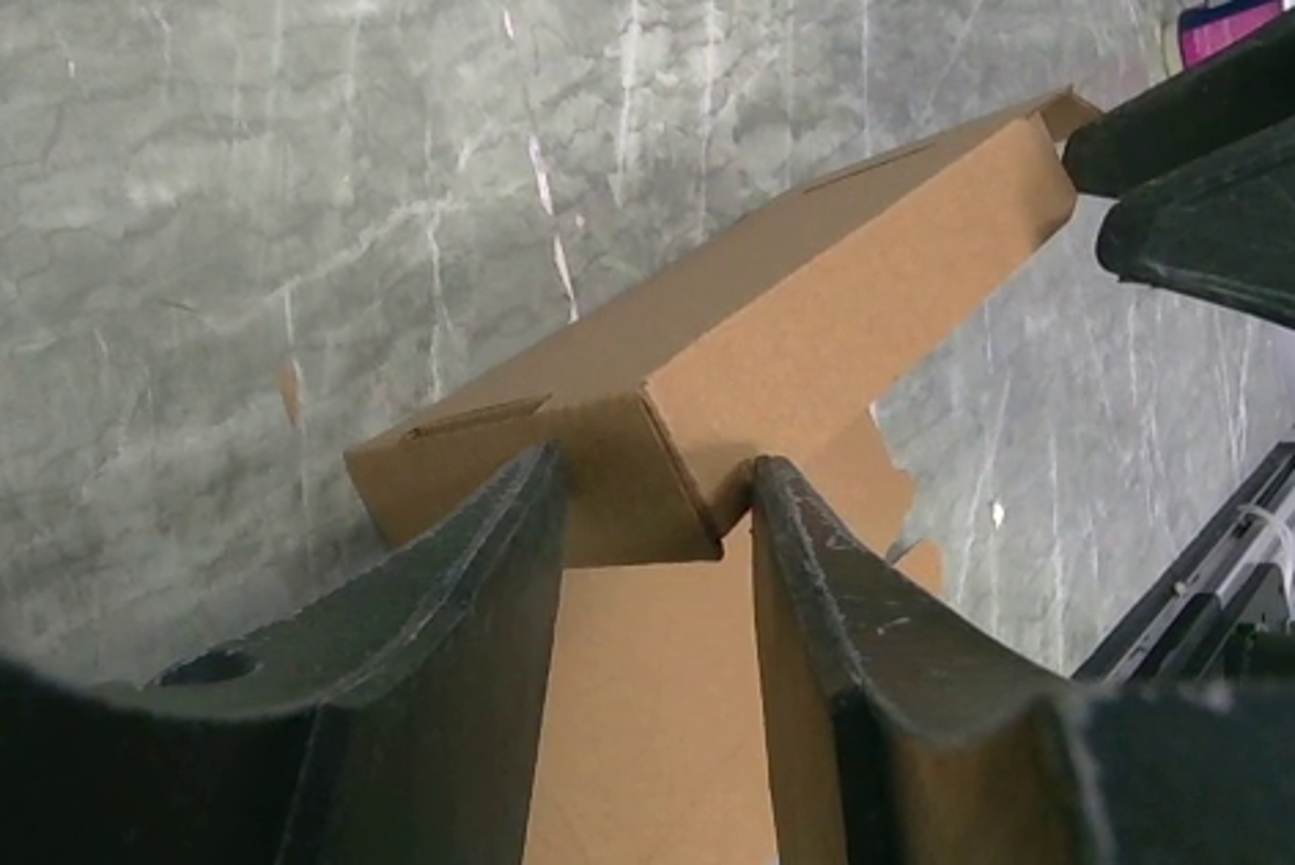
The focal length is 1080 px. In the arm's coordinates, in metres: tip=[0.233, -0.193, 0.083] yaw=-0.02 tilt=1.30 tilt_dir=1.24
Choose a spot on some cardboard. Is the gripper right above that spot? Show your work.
Cardboard: pixel (747, 352)
Where the gripper would land: (656, 475)
Gap right in the picture ~ 0.008 m
Gap up in the picture ~ 0.018 m
Picture right, in the arm's axes = (cos(yaw), sin(yaw)) = (cos(-0.02), sin(-0.02)) = (1.000, -0.020)
Picture up, in the arm's axes = (-sin(yaw), cos(yaw)) = (0.020, 1.000)
Move = gap right * picture right + gap up * picture up = 0.008 * (1.000, -0.020) + 0.018 * (0.020, 1.000) = (0.008, 0.018) m
New position = tip + move = (0.233, -0.193) + (0.008, 0.018) = (0.241, -0.175) m
Length of the move = sqrt(0.008**2 + 0.018**2) = 0.01970 m
Lined up (within 0.02 m)? 0.01970 < 0.02, so yes
